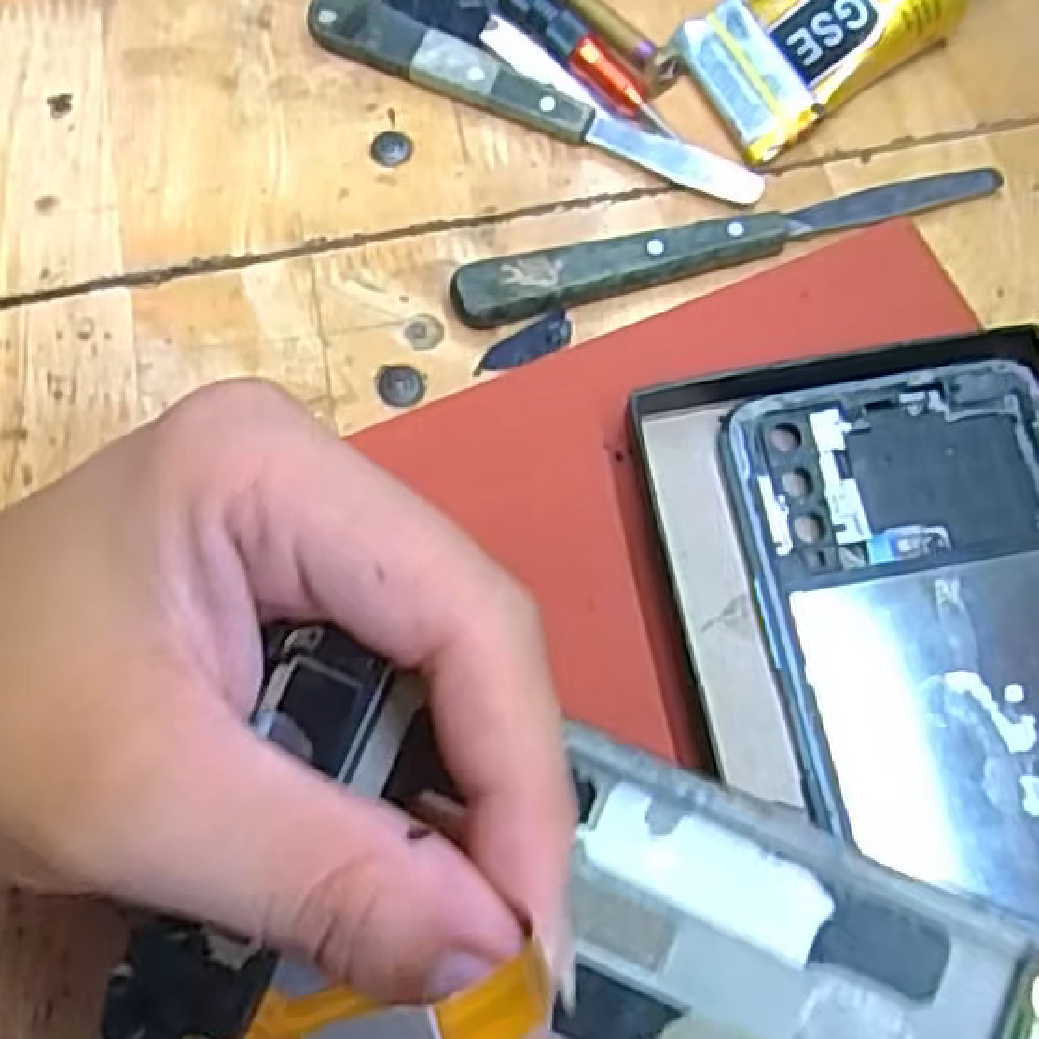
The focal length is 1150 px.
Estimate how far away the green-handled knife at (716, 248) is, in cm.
29.2
